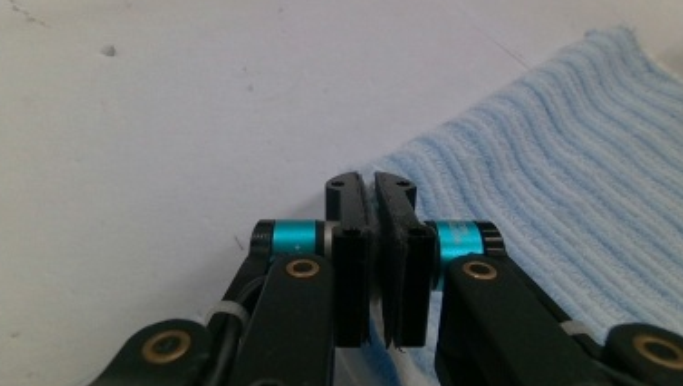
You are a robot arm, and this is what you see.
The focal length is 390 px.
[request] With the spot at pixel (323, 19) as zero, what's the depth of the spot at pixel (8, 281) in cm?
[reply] -10.3
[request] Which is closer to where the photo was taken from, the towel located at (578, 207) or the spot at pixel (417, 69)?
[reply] towel located at (578, 207)
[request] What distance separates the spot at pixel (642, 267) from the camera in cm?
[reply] 13.8
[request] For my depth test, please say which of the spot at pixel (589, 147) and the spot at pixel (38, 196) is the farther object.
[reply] spot at pixel (589, 147)
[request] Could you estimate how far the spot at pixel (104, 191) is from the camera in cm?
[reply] 12.2
